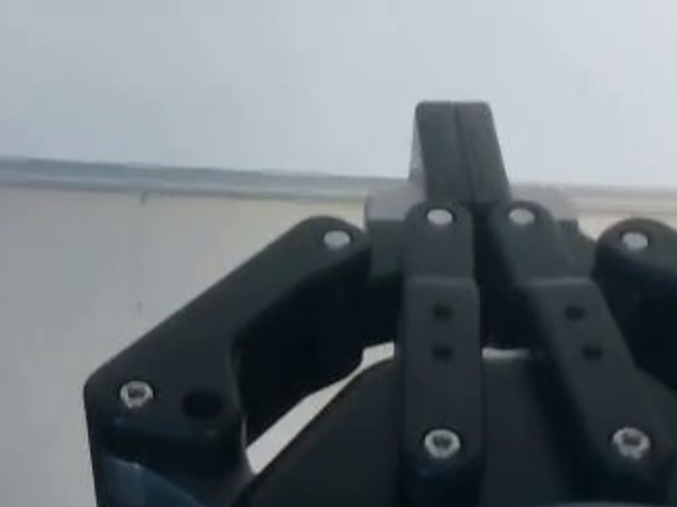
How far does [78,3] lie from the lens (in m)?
0.552

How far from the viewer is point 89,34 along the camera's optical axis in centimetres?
56.2

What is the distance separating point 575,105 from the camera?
579mm

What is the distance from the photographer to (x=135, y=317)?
2.233 ft

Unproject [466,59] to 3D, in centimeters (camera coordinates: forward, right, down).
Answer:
(56.5, 5.6, -8.4)

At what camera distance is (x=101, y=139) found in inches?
23.61

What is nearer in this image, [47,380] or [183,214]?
[183,214]

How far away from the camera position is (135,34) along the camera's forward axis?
0.561 meters

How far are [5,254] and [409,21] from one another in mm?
246

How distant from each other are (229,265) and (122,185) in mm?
72

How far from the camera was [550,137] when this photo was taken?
0.591 metres

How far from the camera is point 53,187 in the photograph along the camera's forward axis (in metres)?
0.623

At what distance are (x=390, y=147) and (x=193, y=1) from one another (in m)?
0.114

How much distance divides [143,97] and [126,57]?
21 mm

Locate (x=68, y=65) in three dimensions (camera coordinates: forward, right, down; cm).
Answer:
(57.3, -12.1, -8.3)

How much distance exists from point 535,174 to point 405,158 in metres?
0.062

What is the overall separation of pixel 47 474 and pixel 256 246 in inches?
9.19

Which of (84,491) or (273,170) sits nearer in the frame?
(273,170)

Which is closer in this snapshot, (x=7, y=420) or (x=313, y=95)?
(x=313, y=95)

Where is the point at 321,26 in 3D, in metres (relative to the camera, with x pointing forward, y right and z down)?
(0.557, -0.007, -0.097)

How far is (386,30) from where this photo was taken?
1.825 ft
